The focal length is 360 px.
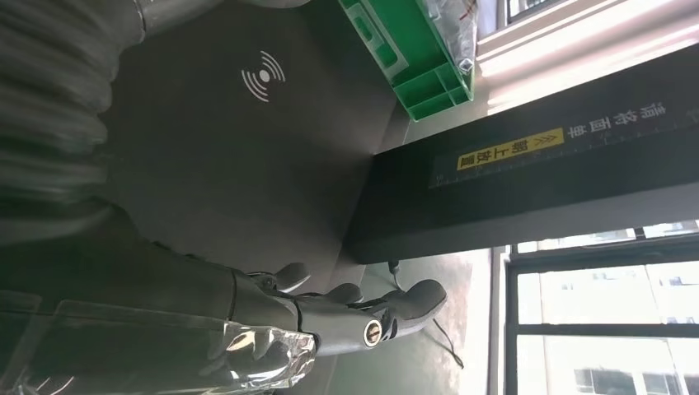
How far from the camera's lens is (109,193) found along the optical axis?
0.20 m

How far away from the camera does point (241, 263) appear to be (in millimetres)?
258

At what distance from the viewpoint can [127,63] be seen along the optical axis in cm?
22.2
